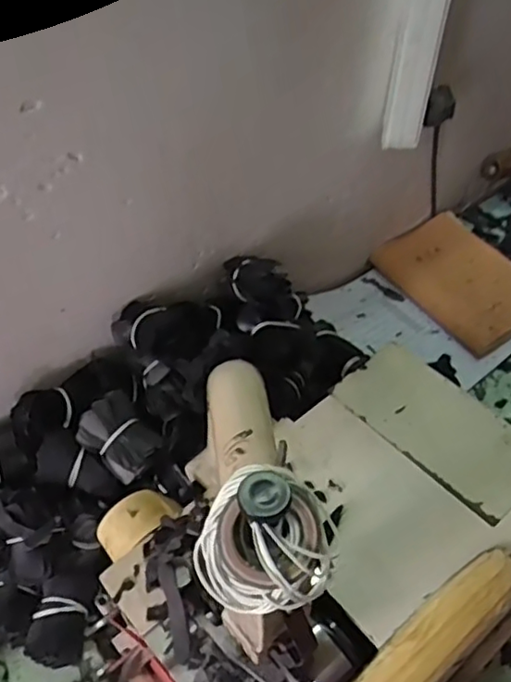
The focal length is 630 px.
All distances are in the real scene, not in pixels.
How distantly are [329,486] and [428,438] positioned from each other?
0.10m

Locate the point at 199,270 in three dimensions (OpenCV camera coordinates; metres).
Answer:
(-0.058, -0.072, 0.655)

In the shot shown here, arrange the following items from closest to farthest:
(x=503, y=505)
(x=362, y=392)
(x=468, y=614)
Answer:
(x=468, y=614), (x=503, y=505), (x=362, y=392)

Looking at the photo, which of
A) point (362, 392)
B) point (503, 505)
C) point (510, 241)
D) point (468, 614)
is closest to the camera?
point (468, 614)

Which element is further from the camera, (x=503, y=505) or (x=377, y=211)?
(x=377, y=211)

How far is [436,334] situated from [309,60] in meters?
0.36

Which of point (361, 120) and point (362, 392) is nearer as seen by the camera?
point (362, 392)

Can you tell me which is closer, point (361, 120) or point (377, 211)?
point (361, 120)

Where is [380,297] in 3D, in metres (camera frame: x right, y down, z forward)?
(0.163, -0.055, 0.832)

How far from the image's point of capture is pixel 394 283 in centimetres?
84.2

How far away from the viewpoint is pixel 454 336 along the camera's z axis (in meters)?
0.78

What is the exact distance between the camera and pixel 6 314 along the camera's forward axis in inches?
20.93

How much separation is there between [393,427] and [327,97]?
0.33 meters

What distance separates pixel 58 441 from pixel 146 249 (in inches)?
7.68

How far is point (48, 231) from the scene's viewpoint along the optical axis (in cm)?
51.4

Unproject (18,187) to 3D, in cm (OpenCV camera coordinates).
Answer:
(-17.5, -11.2, 47.2)

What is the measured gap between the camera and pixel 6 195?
18.48 inches

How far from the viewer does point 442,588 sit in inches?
17.37

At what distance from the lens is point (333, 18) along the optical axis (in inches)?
23.09

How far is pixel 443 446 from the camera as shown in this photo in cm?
52.5

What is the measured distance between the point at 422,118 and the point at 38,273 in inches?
15.69

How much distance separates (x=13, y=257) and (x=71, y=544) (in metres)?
0.26

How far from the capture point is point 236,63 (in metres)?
0.56
